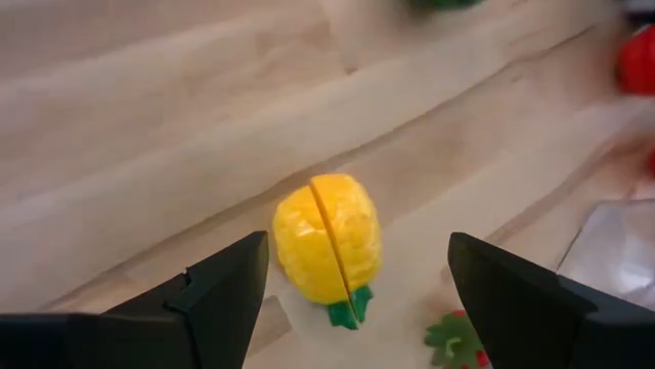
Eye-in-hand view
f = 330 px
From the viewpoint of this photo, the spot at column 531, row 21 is 0.238 metres away.
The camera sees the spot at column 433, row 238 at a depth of 0.209 metres.
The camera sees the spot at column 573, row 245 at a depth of 0.263 metres.
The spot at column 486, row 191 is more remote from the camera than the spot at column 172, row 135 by 0.075 metres.
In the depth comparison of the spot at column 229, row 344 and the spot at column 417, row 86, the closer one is the spot at column 229, row 344.
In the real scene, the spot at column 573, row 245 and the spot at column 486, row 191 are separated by 0.106 metres, point to point.
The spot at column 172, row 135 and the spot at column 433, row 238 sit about 0.159 metres from each other.
